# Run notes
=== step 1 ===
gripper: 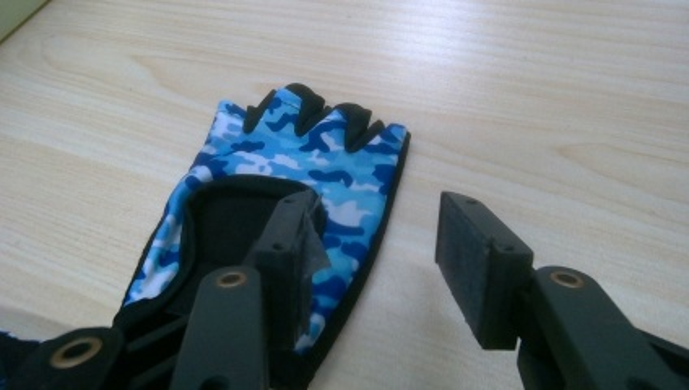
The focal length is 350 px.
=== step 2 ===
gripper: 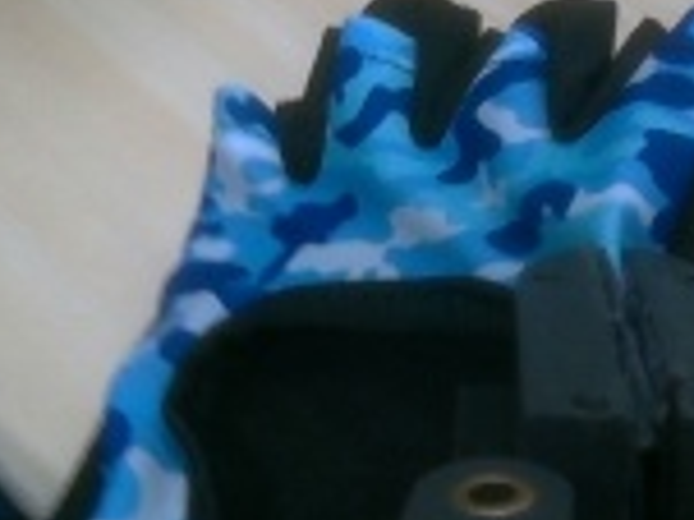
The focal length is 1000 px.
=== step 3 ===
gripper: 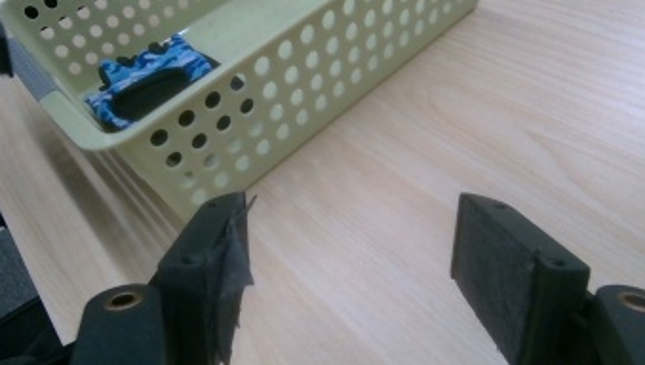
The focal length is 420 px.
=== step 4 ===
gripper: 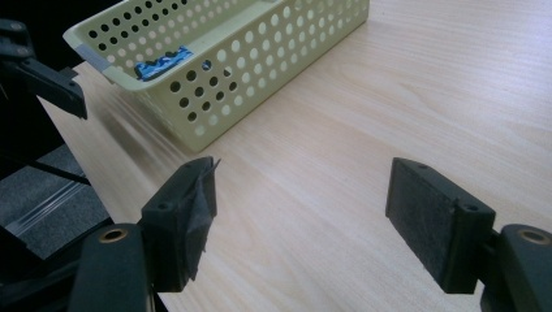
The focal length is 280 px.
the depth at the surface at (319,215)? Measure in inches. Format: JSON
{"estimate_in": 7.7}
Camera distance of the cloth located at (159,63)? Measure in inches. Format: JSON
{"estimate_in": 13.1}
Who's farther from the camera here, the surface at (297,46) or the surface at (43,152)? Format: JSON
{"estimate": "surface at (43,152)"}
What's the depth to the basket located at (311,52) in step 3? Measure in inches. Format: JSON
{"estimate_in": 8.6}
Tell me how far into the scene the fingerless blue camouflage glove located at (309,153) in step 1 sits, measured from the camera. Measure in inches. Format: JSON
{"estimate_in": 5.9}
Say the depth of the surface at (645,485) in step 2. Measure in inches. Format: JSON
{"estimate_in": 3.0}
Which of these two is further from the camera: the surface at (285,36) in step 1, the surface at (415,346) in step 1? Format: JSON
{"estimate": "surface at (285,36) in step 1"}
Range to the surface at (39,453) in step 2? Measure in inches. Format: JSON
{"estimate_in": 7.7}
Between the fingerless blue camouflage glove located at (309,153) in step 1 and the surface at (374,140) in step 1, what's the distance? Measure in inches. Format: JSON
{"estimate_in": 1.1}
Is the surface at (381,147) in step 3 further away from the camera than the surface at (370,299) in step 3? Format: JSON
{"estimate": true}
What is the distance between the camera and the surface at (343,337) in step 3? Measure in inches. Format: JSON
{"estimate_in": 7.3}
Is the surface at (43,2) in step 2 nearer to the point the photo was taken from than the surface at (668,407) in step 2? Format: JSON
{"estimate": false}
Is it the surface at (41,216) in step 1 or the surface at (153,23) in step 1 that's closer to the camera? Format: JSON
{"estimate": "surface at (41,216) in step 1"}
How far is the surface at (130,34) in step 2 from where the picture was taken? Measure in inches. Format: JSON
{"estimate_in": 9.9}
